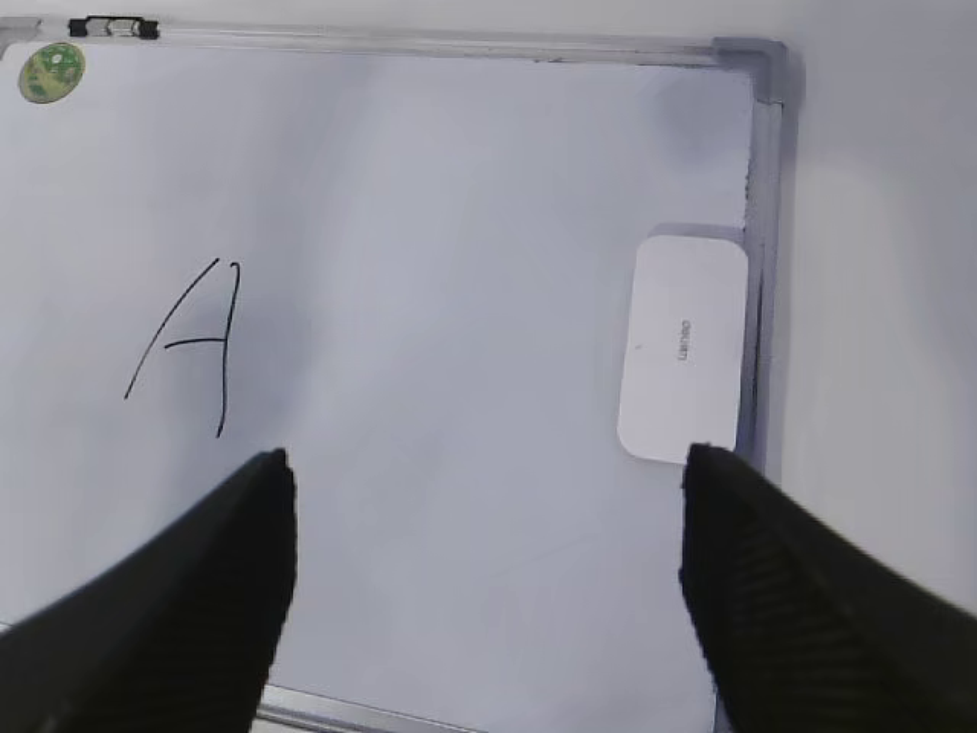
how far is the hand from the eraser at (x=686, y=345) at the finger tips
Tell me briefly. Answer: My estimate: 32.6 centimeters.
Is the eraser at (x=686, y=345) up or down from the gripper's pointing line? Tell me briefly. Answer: It's down in the gripper's frame.
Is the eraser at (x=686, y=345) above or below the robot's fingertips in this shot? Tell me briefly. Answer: The eraser at (x=686, y=345) appears above the robot's fingertips in the shot.
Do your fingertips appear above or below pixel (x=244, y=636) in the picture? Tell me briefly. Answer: The fingertips appear above pixel (x=244, y=636) in the picture.
